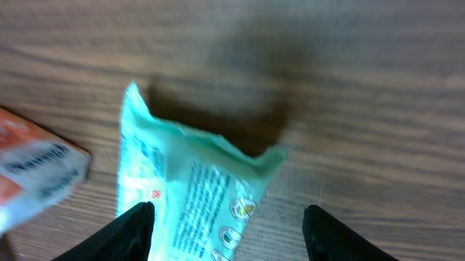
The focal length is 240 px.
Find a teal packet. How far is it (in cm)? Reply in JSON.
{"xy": [186, 171], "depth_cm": 10.0}
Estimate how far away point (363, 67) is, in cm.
10.5
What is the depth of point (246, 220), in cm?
10.4
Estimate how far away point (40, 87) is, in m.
0.137
